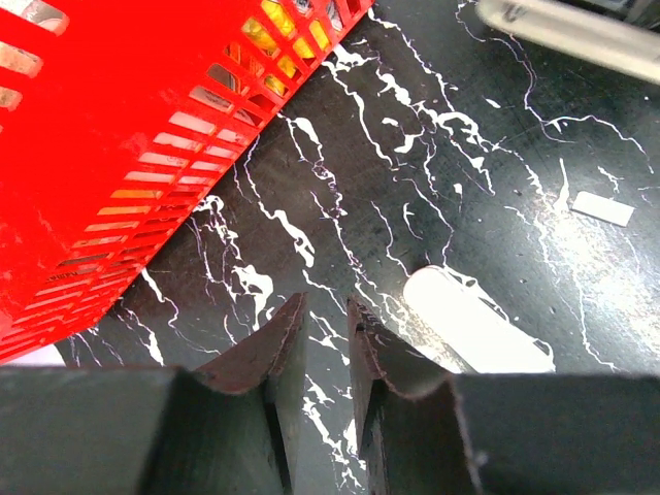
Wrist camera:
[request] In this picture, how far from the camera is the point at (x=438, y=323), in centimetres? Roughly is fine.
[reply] Around 24 centimetres.
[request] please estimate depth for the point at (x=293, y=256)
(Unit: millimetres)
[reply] Around 320 millimetres.
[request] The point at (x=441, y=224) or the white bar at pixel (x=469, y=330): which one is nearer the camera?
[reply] The white bar at pixel (x=469, y=330).
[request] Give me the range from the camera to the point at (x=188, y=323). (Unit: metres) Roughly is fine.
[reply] Around 0.36 metres.
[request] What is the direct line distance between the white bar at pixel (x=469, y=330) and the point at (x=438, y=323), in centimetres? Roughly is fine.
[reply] Around 2 centimetres.
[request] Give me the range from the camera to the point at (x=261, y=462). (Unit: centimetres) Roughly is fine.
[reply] Around 7 centimetres.
